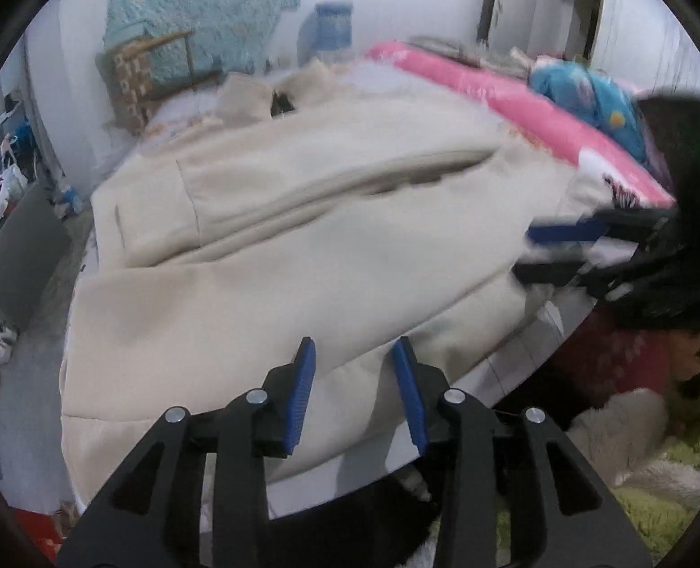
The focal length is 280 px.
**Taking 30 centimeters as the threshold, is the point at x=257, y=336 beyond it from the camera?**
no

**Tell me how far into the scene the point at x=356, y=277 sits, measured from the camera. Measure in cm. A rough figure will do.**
It's about 14 centimeters away.

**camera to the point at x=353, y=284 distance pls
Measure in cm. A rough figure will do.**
It's 14 centimeters away.

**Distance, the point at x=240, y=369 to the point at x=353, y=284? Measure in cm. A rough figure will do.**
They're about 7 centimeters apart.

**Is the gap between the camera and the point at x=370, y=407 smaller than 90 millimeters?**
no

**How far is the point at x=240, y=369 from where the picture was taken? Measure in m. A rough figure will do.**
It's roughly 0.11 meters from the lens.

